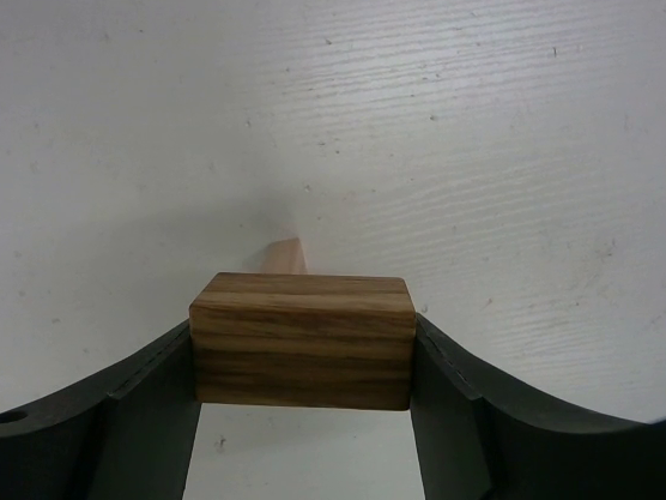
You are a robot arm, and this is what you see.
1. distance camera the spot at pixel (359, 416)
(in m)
0.246 m
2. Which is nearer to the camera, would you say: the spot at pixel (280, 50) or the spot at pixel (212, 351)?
the spot at pixel (212, 351)
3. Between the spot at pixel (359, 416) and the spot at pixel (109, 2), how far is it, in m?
0.226 m
